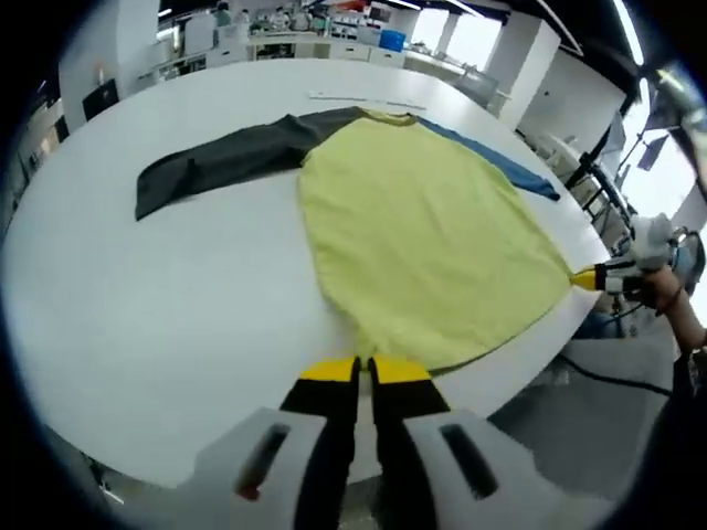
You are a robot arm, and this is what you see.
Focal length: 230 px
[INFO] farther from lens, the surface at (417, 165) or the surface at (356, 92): surface at (356, 92)
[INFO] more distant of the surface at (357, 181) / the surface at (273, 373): surface at (357, 181)
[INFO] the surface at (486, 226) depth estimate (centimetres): 27
